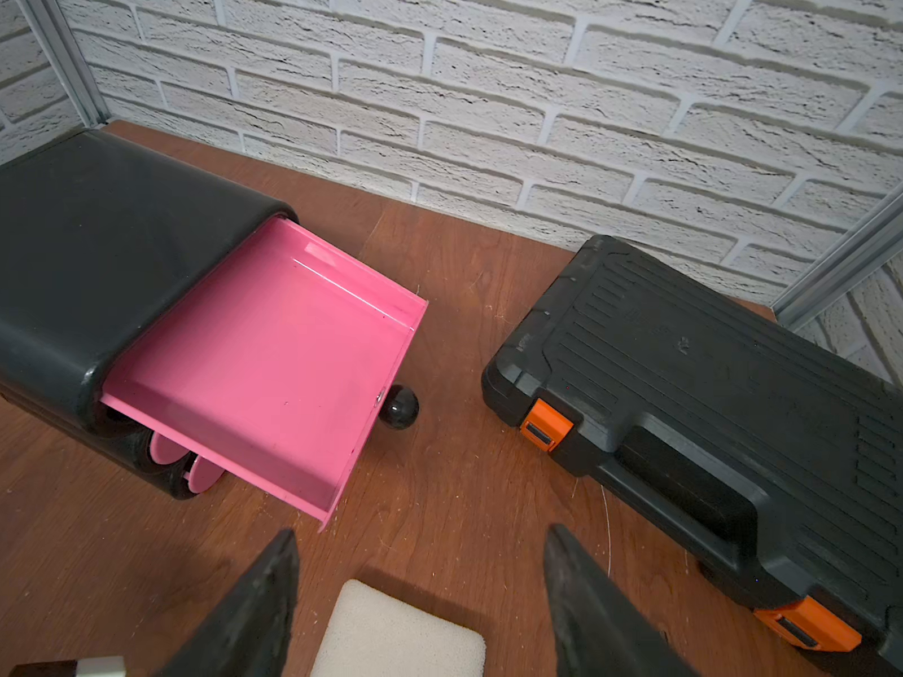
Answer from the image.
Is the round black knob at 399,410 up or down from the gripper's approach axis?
You'd move down.
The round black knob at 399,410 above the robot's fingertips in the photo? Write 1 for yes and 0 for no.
1.
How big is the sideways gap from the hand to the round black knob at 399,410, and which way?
I'd say 2 cm left.
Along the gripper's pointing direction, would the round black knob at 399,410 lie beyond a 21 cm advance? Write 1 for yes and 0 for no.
0
